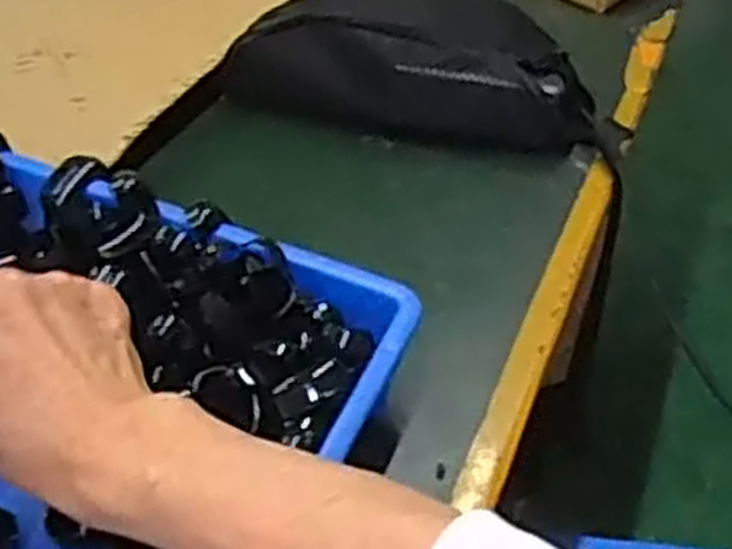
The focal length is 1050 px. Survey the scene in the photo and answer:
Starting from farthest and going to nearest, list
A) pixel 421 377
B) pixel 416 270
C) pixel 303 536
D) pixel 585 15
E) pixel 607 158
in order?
pixel 585 15, pixel 607 158, pixel 416 270, pixel 421 377, pixel 303 536

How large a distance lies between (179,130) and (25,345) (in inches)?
14.42

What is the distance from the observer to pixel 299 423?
0.500 meters

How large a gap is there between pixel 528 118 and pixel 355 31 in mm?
141

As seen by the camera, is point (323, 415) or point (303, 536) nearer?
point (303, 536)

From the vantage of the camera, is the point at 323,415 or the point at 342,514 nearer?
the point at 342,514

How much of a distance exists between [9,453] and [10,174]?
0.232 metres

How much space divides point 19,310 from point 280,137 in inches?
15.58

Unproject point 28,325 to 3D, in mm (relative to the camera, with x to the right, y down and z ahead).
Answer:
(-131, 20, 420)

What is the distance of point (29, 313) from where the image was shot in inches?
16.60

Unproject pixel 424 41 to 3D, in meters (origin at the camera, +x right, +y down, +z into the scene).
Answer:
(0.043, -0.170, 0.760)

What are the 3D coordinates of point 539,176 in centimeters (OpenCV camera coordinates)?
(12.3, -6.9, 73.7)

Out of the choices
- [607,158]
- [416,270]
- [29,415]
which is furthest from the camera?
[607,158]

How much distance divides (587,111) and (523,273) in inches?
7.24

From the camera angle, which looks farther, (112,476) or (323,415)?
(323,415)

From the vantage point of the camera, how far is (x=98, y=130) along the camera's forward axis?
2.336 ft

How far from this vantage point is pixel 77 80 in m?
0.755

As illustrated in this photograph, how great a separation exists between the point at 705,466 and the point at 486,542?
119.5cm

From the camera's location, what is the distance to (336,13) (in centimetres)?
76.3

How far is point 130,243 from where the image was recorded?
1.830 feet

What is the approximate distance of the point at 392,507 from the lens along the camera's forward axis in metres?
0.367

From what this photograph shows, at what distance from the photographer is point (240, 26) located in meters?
0.809

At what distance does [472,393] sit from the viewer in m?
0.590
